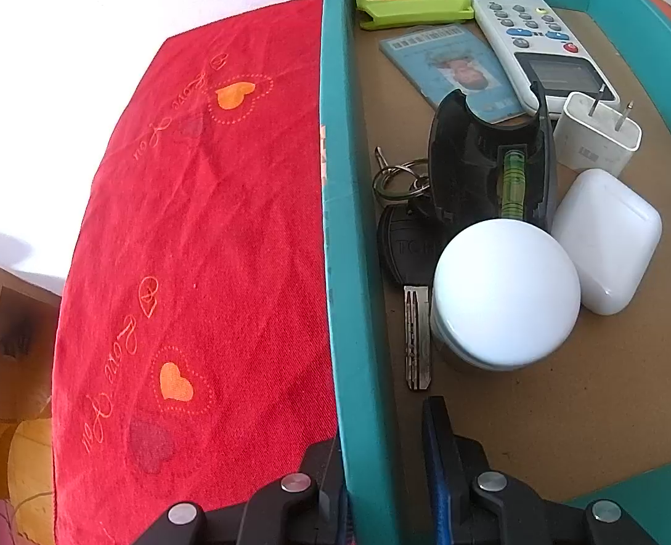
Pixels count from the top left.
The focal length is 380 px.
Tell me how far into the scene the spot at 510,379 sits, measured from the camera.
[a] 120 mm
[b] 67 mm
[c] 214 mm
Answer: a
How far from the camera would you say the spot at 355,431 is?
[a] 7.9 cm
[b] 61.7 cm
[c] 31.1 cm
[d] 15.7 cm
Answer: a
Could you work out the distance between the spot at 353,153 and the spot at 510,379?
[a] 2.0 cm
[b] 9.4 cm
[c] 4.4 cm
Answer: b
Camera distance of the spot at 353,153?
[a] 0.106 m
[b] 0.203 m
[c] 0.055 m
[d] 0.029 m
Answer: a
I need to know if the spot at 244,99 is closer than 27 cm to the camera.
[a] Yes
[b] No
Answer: a
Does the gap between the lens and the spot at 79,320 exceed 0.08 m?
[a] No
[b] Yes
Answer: b
